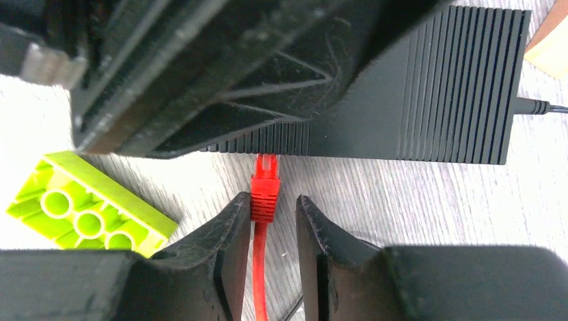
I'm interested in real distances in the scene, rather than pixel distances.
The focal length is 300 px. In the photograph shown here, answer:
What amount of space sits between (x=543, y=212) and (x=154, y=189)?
21.3 centimetres

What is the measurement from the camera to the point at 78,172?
5.01 inches

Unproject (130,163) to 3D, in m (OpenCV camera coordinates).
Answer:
(-0.077, 0.002, 0.146)

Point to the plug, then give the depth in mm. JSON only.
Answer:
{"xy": [264, 186], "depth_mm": 142}

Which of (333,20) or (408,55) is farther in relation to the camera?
(408,55)

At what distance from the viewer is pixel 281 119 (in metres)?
0.095

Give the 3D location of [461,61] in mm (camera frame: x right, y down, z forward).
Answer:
(74, -42, 125)

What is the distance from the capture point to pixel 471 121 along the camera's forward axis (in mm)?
128

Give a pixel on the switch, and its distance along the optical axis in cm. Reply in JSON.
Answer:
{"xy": [437, 87], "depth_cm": 12.6}

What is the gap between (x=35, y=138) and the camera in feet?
0.461

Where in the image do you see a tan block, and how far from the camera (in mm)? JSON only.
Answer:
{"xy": [553, 39], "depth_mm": 144}

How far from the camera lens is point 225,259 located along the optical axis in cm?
7.7

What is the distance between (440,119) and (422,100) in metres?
0.012

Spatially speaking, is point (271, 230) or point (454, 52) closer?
point (454, 52)

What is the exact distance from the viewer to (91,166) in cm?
13.9

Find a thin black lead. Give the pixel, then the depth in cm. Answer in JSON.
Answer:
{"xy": [546, 108], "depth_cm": 14.9}

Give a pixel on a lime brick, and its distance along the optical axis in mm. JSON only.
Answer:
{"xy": [81, 203], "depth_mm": 132}

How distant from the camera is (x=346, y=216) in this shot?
0.158m

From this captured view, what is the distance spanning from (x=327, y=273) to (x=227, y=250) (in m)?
0.031

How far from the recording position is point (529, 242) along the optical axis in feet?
0.554

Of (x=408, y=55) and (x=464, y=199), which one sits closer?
(x=408, y=55)

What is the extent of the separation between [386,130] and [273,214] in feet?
0.229
